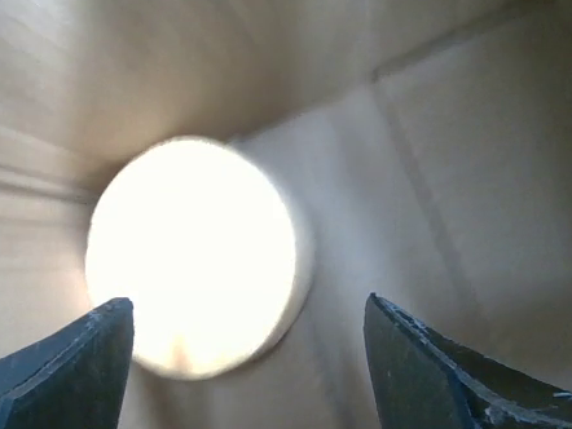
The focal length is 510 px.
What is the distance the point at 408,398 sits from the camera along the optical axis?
0.357 feet

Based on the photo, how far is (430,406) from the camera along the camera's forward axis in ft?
0.317

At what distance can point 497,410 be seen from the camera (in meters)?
0.072

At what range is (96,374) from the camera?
10.7 cm

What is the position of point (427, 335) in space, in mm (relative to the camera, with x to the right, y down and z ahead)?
(31, 27, 113)

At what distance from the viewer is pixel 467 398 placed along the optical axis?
0.081 meters

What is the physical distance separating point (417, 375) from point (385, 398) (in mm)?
27

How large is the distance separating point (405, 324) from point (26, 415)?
81mm

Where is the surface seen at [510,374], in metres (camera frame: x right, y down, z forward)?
(0.041, 0.029, 0.093)

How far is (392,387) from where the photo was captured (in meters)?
0.121

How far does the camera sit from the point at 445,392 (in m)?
0.089

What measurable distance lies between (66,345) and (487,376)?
80 millimetres

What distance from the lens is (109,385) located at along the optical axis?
0.116 metres

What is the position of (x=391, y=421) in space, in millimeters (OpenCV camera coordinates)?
(25, 50, 121)

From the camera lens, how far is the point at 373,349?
0.464ft
